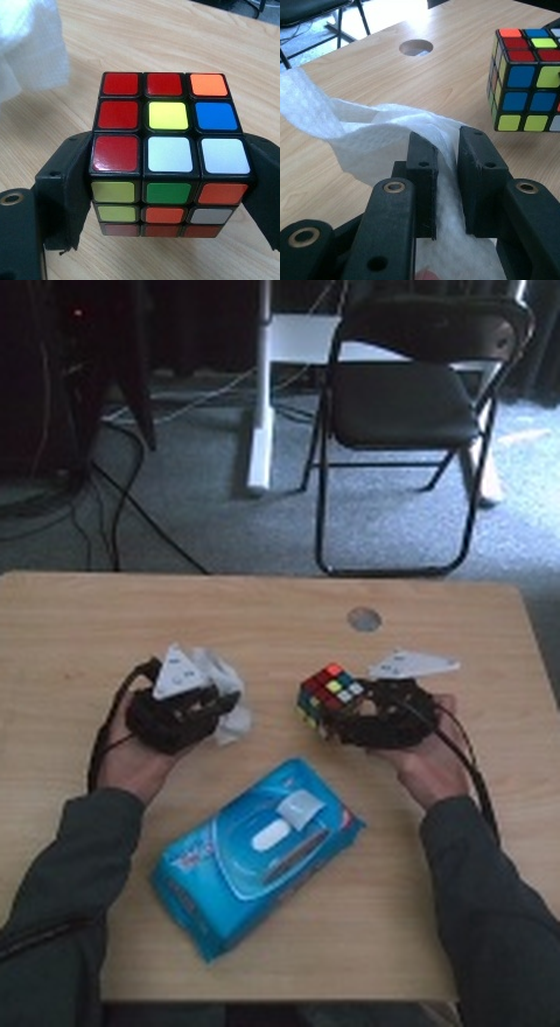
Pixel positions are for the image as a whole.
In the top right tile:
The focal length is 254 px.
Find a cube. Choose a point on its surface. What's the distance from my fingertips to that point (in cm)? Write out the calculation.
Where the fingertips would meet: pixel (443, 157), depth ≈ 11.4 cm
Cube: pixel (531, 79), depth ≈ 15.8 cm
Ahead = object depth − fingertip depth = 15.8 − 11.4 = 4.4 cm
Right of the fingertips ≈ 5.9 cm
Down from the fingertips ≈ -4.5 cm
Total distance = √(ahead² + right² + down²) = √(4.4² + 5.9² + (-4.5)²) = 8.6 cm
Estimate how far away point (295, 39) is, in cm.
169.9
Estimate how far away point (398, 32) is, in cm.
40.4
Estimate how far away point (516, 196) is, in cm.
6.6
